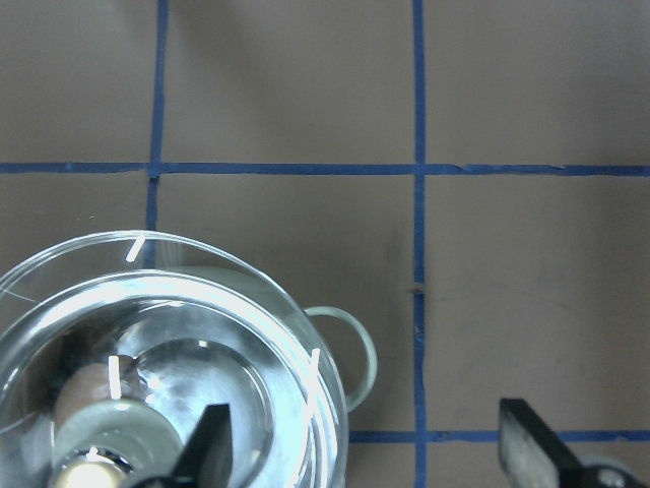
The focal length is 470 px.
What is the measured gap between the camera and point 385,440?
0.40 meters

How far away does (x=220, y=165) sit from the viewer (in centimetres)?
42.4

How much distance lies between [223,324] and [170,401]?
7.4 centimetres

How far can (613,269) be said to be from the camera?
416 millimetres

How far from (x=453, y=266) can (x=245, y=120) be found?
0.23 metres

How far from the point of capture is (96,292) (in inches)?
11.43

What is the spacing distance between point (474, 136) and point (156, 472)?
1.176 feet

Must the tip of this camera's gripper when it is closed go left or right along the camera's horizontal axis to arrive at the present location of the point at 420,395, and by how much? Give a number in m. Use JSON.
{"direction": "right", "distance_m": 0.067}

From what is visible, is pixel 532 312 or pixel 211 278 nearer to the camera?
pixel 211 278

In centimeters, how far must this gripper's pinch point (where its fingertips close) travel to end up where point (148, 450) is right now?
14.7

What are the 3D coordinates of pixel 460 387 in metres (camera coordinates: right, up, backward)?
(0.112, -0.128, -0.408)

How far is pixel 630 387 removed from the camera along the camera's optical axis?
40.8 centimetres

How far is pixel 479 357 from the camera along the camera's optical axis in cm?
41.0

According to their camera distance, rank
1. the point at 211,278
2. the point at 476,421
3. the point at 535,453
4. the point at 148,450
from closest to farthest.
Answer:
the point at 535,453
the point at 148,450
the point at 211,278
the point at 476,421

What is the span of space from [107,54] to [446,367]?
41.8cm

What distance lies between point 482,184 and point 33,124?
0.41 m

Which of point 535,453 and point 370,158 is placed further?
point 370,158

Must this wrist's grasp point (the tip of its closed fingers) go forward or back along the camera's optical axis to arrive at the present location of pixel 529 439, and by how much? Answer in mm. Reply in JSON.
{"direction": "back", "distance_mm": 35}

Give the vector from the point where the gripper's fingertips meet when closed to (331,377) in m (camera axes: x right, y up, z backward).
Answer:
(-0.011, -0.025, -0.134)

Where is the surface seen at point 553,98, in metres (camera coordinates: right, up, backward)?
(0.203, 0.131, -0.429)

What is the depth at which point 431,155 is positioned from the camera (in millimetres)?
425

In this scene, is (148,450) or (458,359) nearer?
(148,450)

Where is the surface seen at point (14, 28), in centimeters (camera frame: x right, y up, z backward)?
(-29.5, 19.7, -43.3)

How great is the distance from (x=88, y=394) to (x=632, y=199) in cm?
47.2

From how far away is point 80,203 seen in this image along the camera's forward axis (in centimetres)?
42.0

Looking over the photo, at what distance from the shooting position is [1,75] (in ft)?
1.41

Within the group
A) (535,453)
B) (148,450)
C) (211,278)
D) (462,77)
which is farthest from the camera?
(462,77)
